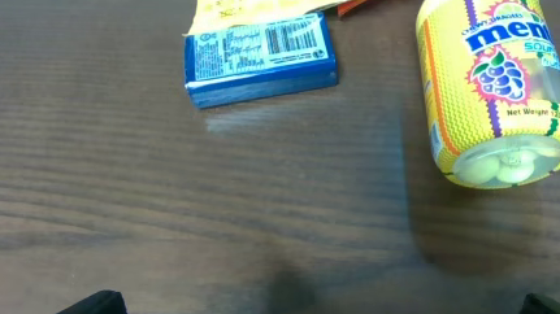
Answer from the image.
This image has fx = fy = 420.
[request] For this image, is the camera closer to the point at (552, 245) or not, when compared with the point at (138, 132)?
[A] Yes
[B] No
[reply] [A]
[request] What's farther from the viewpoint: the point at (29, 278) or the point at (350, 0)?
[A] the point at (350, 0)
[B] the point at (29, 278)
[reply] [A]
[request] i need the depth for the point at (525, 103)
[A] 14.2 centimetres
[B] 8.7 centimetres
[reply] [A]
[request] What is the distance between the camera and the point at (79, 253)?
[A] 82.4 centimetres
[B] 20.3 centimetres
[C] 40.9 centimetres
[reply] [B]
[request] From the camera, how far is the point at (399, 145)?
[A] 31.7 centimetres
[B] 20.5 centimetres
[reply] [B]
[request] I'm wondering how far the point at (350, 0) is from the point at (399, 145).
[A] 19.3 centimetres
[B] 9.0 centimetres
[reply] [B]
